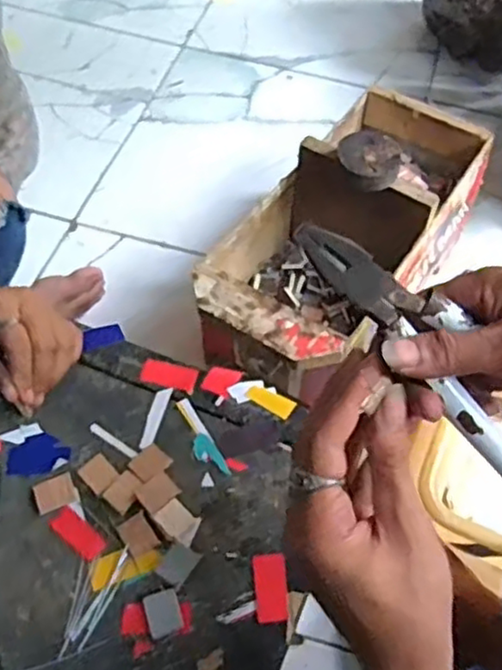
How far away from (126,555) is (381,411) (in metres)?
0.215

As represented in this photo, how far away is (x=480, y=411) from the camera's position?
13.58 inches

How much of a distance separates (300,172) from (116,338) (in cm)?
26.8

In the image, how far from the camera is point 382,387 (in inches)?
13.01

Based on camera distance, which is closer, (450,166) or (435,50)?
(450,166)

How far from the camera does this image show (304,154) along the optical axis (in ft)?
2.240

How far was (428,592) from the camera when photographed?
0.309 m

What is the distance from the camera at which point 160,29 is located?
1110 mm

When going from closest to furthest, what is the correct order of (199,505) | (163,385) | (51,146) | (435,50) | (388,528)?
(388,528) < (199,505) < (163,385) < (51,146) < (435,50)

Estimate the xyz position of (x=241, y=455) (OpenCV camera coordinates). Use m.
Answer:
(-0.006, 0.087, 0.496)

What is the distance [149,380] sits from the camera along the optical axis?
1.735ft

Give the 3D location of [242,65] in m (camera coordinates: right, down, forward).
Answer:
(-0.012, -0.424, 1.078)

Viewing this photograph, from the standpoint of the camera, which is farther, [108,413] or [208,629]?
[108,413]

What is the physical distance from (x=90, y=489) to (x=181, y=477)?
0.061 m

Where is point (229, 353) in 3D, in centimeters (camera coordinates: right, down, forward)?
(-2.1, 2.0, 71.3)

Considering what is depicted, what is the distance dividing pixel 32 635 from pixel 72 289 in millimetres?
389

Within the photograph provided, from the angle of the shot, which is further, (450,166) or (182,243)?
(182,243)

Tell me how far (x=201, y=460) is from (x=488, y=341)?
0.245 meters

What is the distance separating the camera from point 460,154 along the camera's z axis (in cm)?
76.6

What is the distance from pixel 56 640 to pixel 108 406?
0.161 m

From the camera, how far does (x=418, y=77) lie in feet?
3.459

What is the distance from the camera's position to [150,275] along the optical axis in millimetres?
854

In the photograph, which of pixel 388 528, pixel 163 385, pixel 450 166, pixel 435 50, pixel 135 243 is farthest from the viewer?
pixel 435 50
